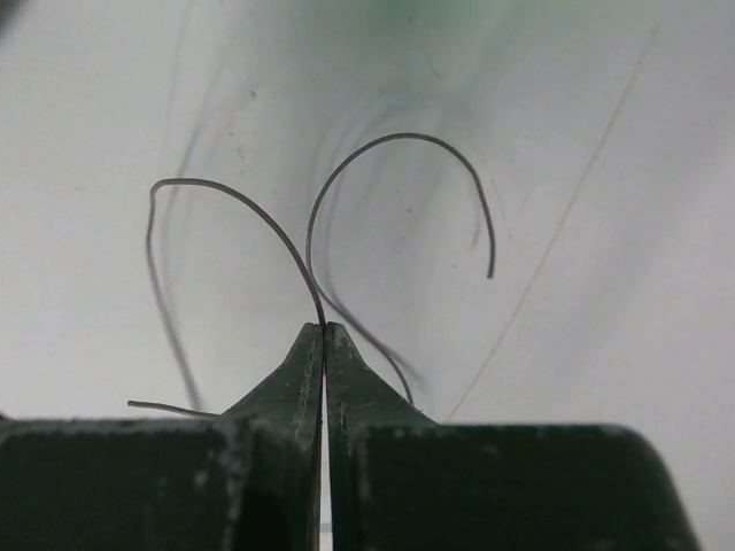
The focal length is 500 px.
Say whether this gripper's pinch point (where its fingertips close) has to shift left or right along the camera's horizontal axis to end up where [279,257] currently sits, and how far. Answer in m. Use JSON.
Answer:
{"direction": "left", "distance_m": 0.025}

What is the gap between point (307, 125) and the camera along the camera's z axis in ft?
0.644

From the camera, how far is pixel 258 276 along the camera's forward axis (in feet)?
0.694

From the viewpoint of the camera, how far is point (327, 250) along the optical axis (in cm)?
20.4

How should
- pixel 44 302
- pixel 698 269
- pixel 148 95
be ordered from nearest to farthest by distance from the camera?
pixel 698 269 < pixel 148 95 < pixel 44 302

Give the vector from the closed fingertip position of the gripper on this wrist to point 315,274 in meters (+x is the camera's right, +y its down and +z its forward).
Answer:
(-0.009, -0.018, 0.058)

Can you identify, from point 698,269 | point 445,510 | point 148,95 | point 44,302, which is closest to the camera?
point 445,510

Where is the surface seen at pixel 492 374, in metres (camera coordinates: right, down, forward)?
(0.050, 0.040, 0.203)

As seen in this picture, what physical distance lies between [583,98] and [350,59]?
85 mm

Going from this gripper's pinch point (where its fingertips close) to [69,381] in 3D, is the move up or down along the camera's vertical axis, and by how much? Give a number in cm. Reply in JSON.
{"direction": "down", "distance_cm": 3.7}

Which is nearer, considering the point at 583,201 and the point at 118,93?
the point at 583,201

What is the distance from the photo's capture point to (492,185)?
190 millimetres

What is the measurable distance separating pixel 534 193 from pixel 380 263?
63 mm

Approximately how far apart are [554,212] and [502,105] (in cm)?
4.4

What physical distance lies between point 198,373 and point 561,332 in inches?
6.22

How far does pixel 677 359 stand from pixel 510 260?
2.77 inches

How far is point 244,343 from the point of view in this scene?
218 millimetres

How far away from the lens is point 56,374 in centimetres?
23.9

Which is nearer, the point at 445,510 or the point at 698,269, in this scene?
the point at 445,510

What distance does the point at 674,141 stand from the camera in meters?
0.178

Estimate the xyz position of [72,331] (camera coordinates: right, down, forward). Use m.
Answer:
(-0.146, 0.028, 0.233)

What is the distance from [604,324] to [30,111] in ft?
0.863

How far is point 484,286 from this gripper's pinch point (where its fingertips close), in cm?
7.7

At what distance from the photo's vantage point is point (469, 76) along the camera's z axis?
184 millimetres

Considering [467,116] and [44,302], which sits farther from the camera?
[44,302]

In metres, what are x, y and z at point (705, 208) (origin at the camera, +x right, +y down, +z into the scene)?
(0.117, -0.023, 0.180)

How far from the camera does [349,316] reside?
20.8 cm
